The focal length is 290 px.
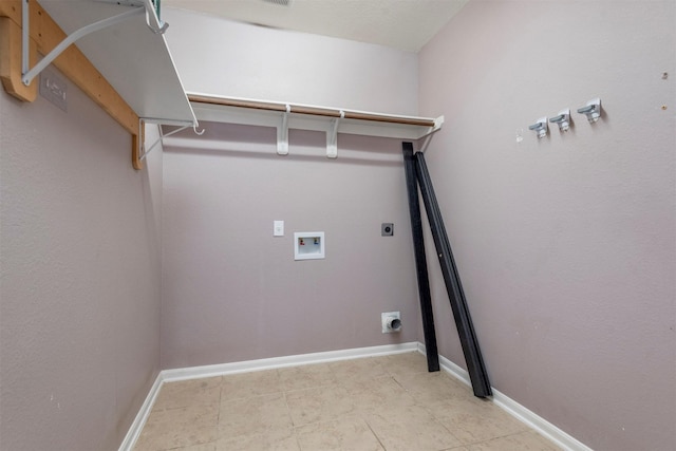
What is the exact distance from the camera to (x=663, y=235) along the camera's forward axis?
1.06 metres

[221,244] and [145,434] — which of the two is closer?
[145,434]

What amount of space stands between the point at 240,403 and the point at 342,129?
203 cm

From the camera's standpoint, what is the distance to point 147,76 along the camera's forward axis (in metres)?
1.12

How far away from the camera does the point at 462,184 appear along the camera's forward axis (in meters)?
2.05

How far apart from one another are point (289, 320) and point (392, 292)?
0.88m

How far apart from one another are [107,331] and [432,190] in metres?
2.16

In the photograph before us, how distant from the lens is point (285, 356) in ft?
7.34

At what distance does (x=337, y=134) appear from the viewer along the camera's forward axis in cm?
237

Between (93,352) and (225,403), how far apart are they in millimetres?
933

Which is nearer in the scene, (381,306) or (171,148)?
(171,148)

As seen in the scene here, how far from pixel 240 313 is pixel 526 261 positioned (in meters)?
1.88

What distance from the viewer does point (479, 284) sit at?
6.26 feet

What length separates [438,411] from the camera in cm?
168

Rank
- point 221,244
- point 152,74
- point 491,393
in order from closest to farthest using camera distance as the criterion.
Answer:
point 152,74 < point 491,393 < point 221,244

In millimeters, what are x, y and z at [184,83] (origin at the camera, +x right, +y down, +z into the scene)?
(-1077, -992, 2064)

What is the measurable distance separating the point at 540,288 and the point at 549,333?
216 mm

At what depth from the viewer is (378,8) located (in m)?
2.06

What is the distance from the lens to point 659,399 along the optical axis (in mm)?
1075

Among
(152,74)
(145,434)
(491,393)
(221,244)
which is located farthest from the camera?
(221,244)

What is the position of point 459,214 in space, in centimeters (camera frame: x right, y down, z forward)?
(86, -7, 208)

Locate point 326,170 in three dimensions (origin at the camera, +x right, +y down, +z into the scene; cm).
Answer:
(-9, -44, 235)

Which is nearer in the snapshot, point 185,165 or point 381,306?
point 185,165
